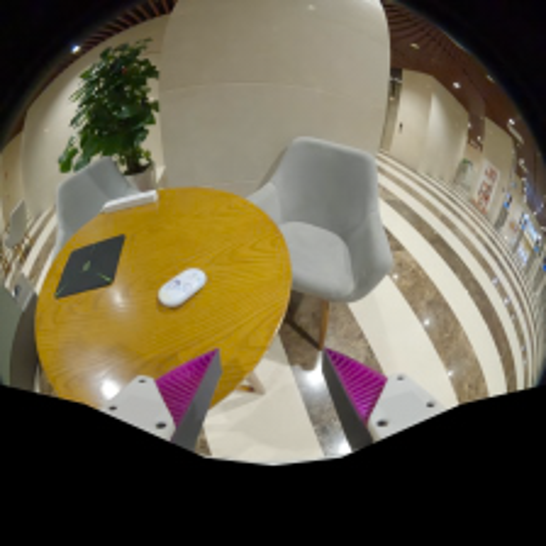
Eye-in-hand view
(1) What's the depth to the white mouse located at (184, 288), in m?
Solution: around 0.373 m
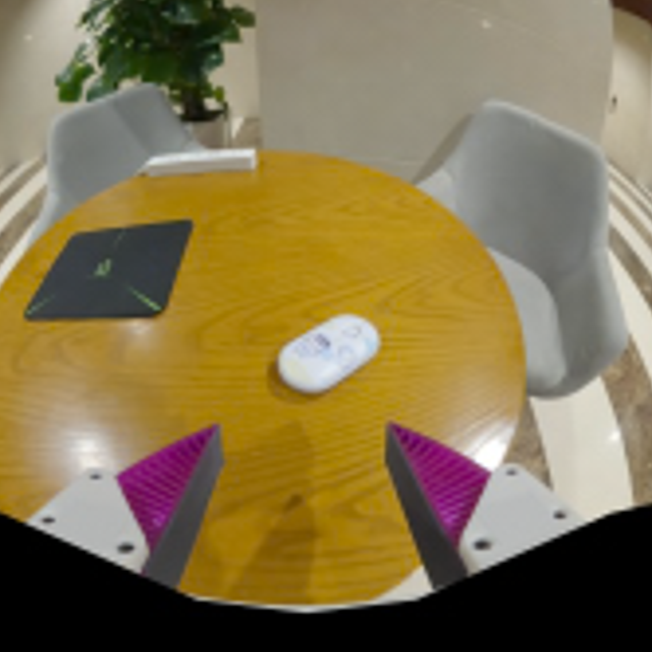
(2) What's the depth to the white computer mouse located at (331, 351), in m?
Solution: around 0.316 m
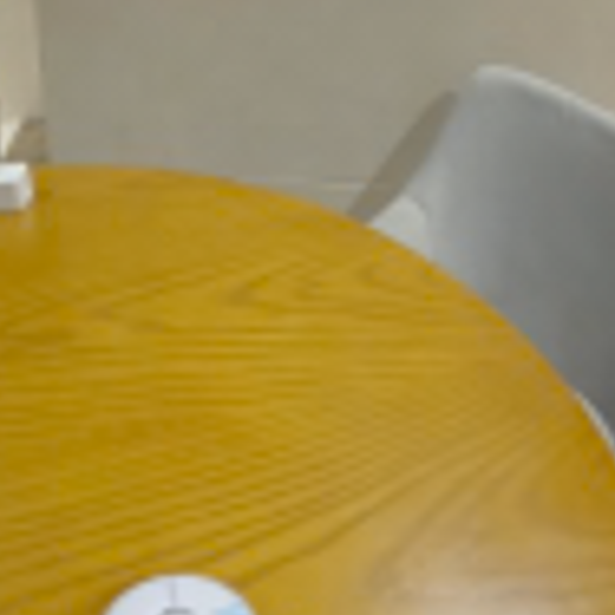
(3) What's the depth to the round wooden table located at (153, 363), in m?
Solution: around 0.308 m
